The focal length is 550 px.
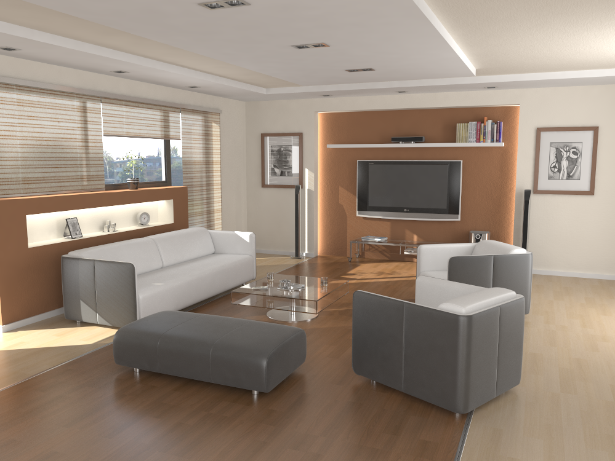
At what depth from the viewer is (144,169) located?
23.5 feet

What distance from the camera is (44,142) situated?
17.7ft

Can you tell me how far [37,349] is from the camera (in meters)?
4.54

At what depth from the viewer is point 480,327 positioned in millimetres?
3282

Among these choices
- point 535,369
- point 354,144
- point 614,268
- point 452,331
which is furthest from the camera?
point 354,144

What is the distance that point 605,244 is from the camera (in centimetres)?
716

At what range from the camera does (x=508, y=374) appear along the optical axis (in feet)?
11.8

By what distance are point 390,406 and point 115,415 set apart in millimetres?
1722

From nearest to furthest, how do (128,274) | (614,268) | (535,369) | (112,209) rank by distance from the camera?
(535,369)
(128,274)
(112,209)
(614,268)

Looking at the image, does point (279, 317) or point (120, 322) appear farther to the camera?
point (279, 317)

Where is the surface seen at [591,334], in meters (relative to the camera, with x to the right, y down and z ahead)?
(2.56, 0.94, 4.92)

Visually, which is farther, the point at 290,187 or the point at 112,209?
the point at 290,187

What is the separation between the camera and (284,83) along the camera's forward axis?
739cm

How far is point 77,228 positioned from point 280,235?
3754 millimetres

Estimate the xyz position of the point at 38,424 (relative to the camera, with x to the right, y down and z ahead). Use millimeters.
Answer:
(-1604, 1158, 3253)

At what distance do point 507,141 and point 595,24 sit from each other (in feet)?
11.9

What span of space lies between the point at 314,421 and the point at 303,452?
35 centimetres

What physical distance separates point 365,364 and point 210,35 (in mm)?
2708

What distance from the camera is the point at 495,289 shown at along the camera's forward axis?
11.9ft

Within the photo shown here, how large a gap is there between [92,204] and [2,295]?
1364mm

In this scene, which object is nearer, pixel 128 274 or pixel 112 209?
pixel 128 274

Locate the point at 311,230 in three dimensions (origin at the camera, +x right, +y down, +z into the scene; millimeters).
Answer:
(59, 5, 8797)

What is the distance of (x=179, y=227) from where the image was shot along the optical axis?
7359mm
